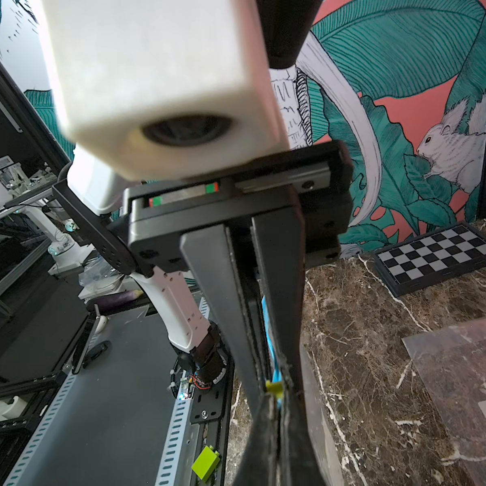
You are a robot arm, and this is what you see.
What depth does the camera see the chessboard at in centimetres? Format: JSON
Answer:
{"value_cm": 64}
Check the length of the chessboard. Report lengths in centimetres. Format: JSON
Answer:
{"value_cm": 25}
